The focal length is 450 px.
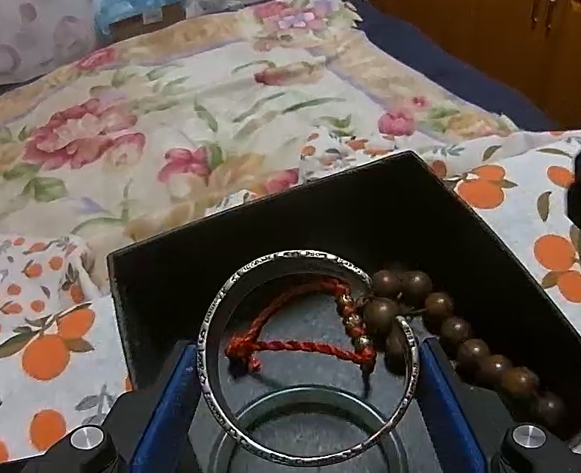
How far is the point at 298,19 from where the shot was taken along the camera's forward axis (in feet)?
3.79

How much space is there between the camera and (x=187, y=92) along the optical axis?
0.92 metres

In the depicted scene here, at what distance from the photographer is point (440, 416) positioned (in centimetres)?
9.2

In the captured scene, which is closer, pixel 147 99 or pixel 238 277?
pixel 238 277

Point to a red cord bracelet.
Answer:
(292,345)

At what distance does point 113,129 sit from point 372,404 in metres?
0.84

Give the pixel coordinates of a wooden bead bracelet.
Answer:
(465, 345)

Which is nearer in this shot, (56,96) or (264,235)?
(264,235)

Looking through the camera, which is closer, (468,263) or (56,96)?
(468,263)

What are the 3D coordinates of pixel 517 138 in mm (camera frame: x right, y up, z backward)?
(236, 103, -425)

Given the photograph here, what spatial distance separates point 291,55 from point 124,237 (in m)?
0.62

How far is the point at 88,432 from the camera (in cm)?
7.6

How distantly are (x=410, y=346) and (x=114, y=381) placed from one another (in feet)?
0.43

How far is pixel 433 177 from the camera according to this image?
0.17 metres

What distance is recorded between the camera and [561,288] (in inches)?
7.69

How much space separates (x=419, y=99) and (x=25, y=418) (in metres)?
0.84

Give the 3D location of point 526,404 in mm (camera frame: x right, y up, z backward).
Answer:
(81, -58, -134)

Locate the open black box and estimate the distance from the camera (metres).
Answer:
[554, 323], 0.126 metres

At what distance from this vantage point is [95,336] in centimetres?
19.4

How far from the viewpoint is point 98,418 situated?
0.553ft
